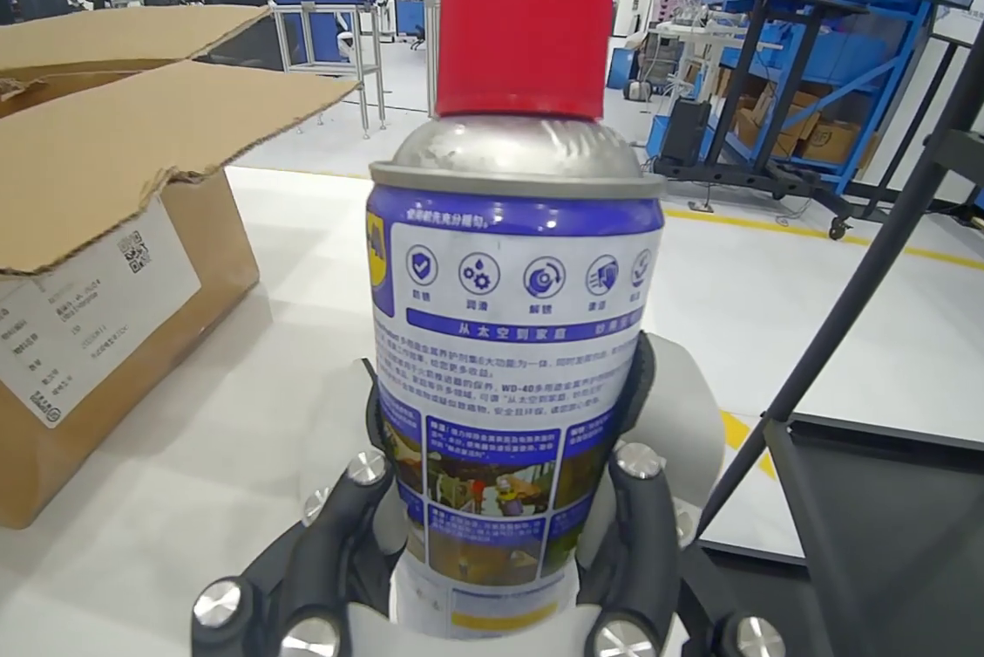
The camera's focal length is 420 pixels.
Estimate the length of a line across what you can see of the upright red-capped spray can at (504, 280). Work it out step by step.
Actual size ~ 5.5 cm
Edges: (370, 283), (651, 277)
Apparent size = sqrt((651 - 370)**2 + (283 - 277)**2) = 281 px
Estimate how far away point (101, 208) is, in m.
0.11
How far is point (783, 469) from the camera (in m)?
0.49
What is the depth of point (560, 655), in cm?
5.6
